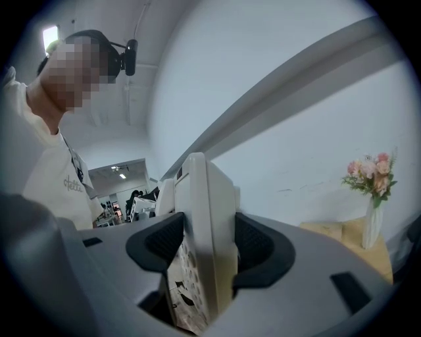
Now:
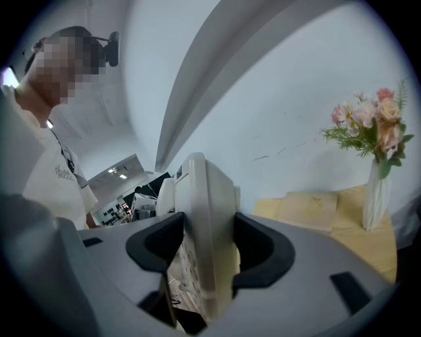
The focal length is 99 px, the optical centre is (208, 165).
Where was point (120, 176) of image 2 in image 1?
[120, 174]
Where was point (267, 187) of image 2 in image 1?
[282, 217]
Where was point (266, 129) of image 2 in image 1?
[292, 168]
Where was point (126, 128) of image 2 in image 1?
[142, 132]
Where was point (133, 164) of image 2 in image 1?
[137, 167]
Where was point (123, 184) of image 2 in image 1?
[120, 184]
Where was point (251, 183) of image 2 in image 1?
[268, 212]
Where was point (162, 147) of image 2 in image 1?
[180, 161]
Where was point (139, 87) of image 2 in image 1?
[177, 99]
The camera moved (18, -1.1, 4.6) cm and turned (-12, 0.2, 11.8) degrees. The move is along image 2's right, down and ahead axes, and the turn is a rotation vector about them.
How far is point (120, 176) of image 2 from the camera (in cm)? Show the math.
Match in image 1: (120, 174)
Lens distortion: too large to triangulate
Depth ≈ 482.9 cm
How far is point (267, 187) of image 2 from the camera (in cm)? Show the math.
Match in image 1: (282, 217)
Lens distortion: too large to triangulate
Depth ≈ 49.3 cm
